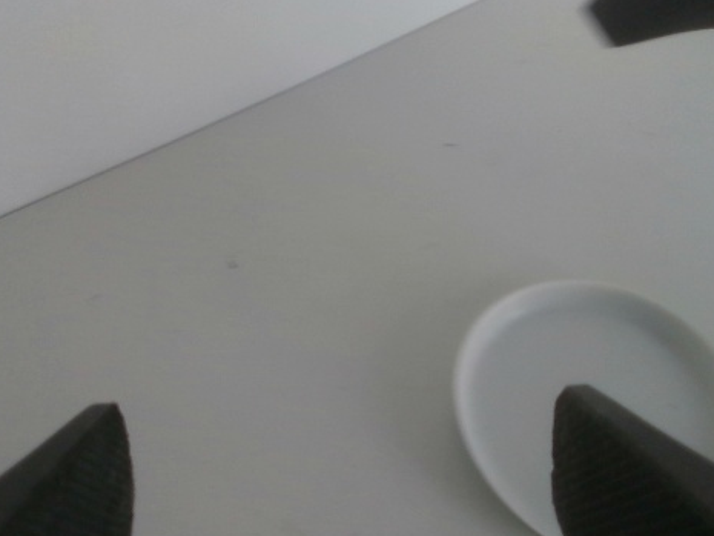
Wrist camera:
What's the z-distance of the spot at pixel (343, 14) from the camera? No need to be exact.
=> 64 cm
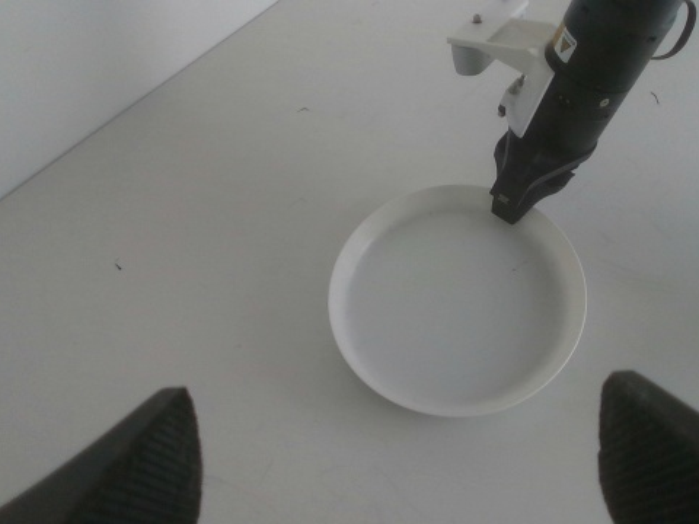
What's the z-distance of the spot at pixel (669, 76) from the camera? No need to be exact.
=> 62 cm
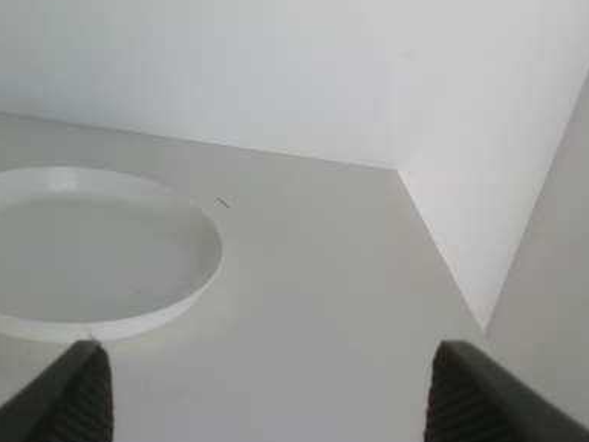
What's the z-distance of the spot at pixel (426, 5) from the camera? No need to be exact.
=> 60 cm
